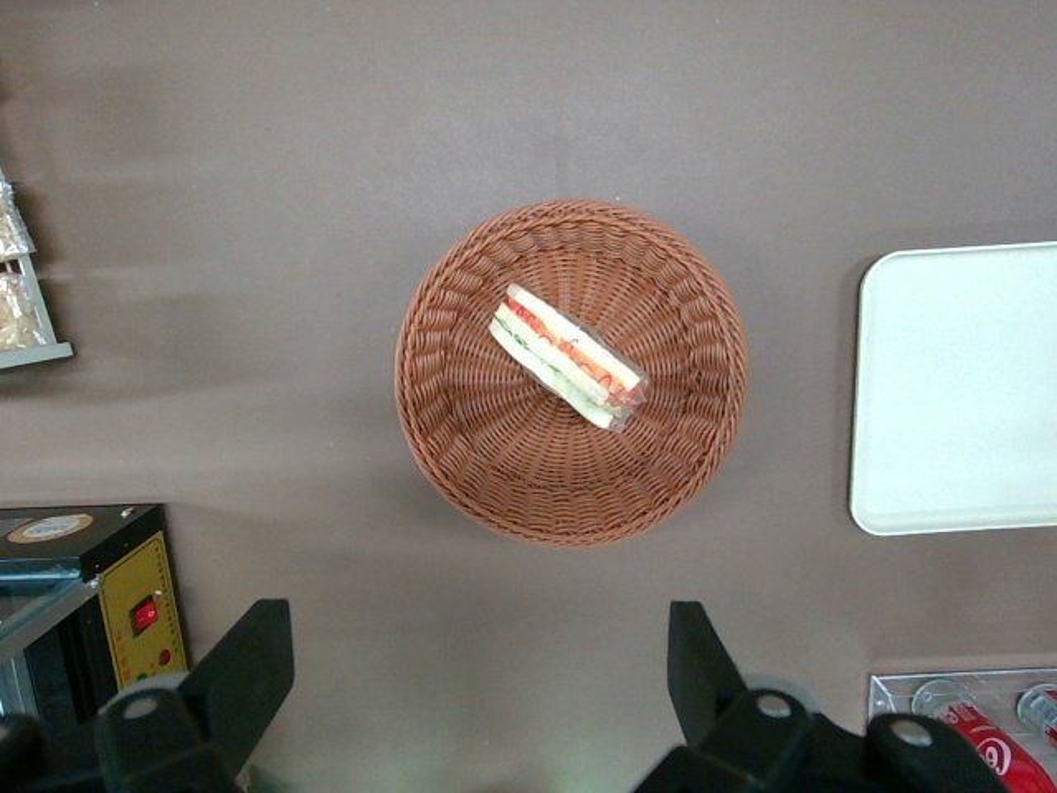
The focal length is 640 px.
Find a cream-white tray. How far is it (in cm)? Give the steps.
Position in the image: (958, 389)
Edges: (952, 248), (952, 531)
Span in pixels = 531 - 248 = 283 px
Real span ≈ 26.8 cm
Distance from the camera = focal length × real span / span in pixels = 640 × 26.8 / 283 = 60.6 cm
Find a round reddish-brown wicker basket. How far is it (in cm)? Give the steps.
Position in the image: (446, 430)
Edges: (395, 373), (747, 373)
Span in pixels = 747 - 395 = 352 px
Real span ≈ 29.2 cm
Distance from the camera = focal length × real span / span in pixels = 640 × 29.2 / 352 = 53.1 cm
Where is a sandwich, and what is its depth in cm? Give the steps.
Position in the image: (567, 357)
Edges: (545, 384), (586, 330)
Span in pixels = √((586 - 545)² + (384 - 330)²) = 68 px
Real span ≈ 5.1 cm
Distance from the camera = focal length × real span / span in pixels = 640 × 5.1 / 68 = 48.0 cm
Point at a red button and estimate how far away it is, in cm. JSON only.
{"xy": [146, 615], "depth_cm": 58.9}
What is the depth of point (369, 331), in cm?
58.2
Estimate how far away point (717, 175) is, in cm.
54.8
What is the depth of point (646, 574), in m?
0.63
